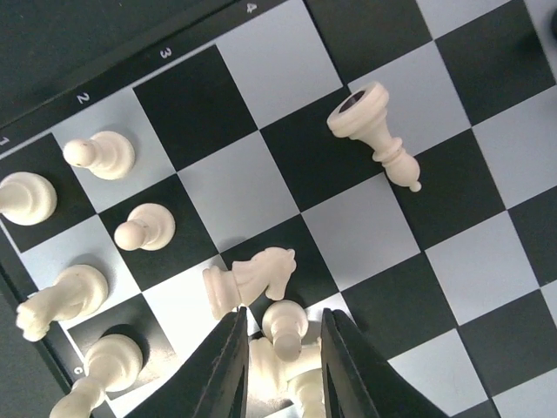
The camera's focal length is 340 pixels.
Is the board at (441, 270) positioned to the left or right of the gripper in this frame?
That's right.
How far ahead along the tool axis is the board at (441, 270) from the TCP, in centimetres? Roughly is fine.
Estimated 3 centimetres.
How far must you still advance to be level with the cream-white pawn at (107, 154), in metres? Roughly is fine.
0.03 metres or so.
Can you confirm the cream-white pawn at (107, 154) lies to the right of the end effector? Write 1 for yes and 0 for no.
0
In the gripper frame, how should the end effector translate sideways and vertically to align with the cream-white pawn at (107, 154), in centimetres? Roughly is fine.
Go 5 centimetres to the left and 4 centimetres up.
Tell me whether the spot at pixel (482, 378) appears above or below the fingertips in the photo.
In the photo, the spot at pixel (482, 378) is below the fingertips.
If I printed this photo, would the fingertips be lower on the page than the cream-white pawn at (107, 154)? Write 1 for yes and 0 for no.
1.
